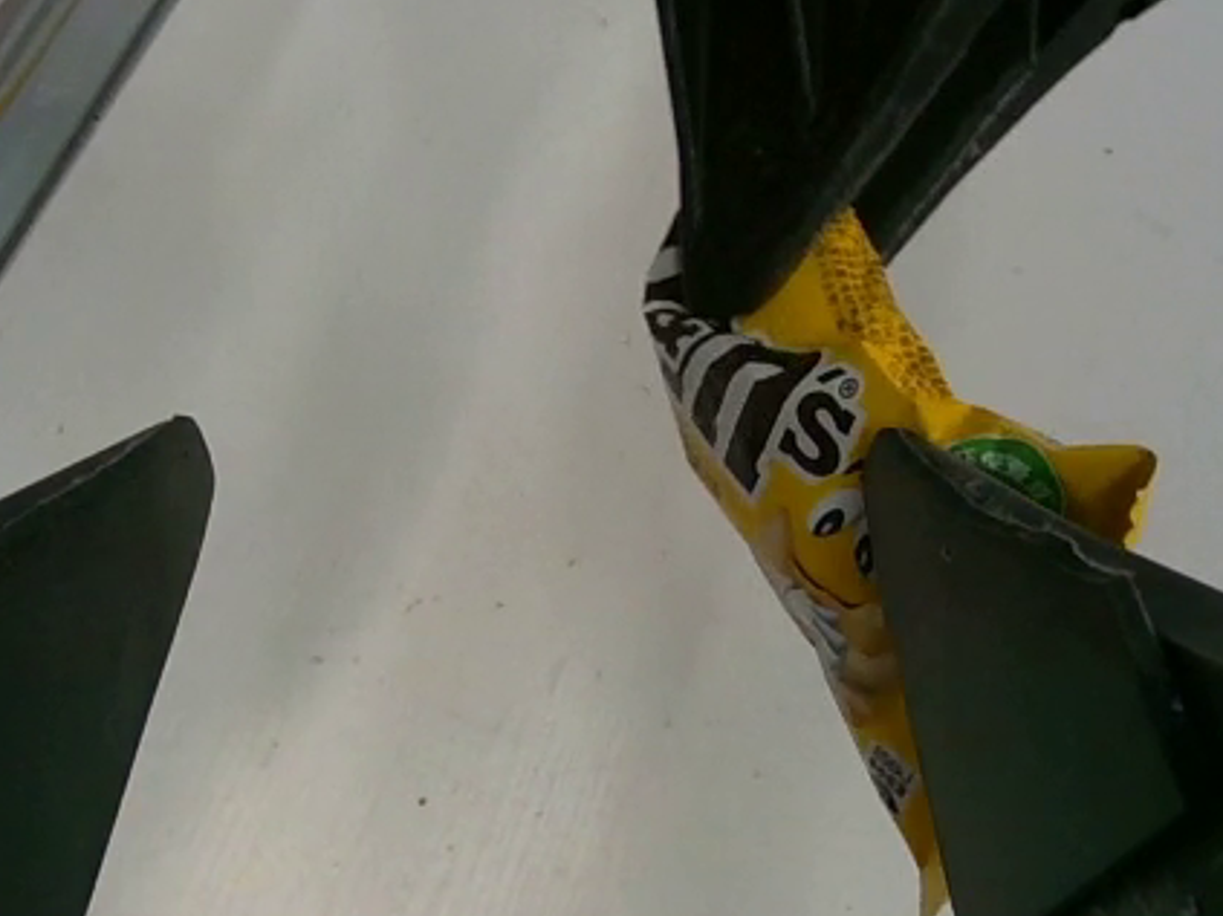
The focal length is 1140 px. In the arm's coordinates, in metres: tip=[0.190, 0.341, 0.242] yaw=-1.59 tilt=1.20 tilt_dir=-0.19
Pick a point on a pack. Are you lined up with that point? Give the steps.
Pack: pixel (813, 443)
Where the gripper would land, going straight down: (254, 560)
Error right in the image ≈ 0.044 m
Error up in the image ≈ 0.005 m
Image right, in the arm's axes = (cos(yaw), sin(yaw)) = (cos(-1.59), sin(-1.59)) = (-0.019, -1.000)
Image up, in the arm's axes = (-sin(yaw), cos(yaw)) = (1.000, -0.019)
Move = error right · image right + error up · image up = 0.044 · (-0.019, -1.000) + 0.005 · (1.000, -0.019) = (0.004, -0.044) m
Goal = tip + move = (0.190, 0.341) + (0.004, -0.044) = (0.194, 0.297) m
Distance to move = √(0.004² + (-0.044)²) = 0.044 m
Lined up (within 0.02 m)? 0.044 ≥ 0.02, so no
